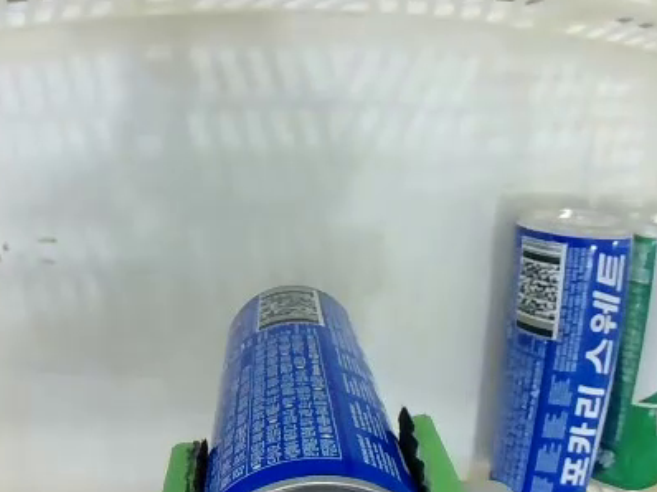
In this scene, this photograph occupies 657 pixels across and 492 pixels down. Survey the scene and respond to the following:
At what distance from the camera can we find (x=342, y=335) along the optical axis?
0.604 ft

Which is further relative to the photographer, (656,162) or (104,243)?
(656,162)

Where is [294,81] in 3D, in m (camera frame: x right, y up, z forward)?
(-0.013, 0.069, 0.244)

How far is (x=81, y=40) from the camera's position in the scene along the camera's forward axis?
225 mm

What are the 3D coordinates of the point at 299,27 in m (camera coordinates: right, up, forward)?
(-0.011, 0.092, 0.239)

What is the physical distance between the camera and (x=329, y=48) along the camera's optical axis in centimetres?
24.3

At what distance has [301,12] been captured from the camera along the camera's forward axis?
0.780ft

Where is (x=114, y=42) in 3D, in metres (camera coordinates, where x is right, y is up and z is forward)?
(-0.086, 0.086, 0.228)

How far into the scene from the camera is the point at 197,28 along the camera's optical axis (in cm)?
23.3

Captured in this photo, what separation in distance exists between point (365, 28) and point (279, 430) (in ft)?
0.588

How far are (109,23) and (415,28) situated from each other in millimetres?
128

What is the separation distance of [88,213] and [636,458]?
282 millimetres

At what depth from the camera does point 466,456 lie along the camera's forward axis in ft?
0.963

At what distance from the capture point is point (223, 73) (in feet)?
0.782

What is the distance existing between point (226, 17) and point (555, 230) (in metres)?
0.160

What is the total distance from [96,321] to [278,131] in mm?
115

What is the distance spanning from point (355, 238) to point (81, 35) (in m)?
0.146

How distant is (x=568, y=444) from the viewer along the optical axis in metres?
0.244

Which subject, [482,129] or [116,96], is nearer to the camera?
[116,96]

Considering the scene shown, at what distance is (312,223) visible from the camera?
0.843 ft
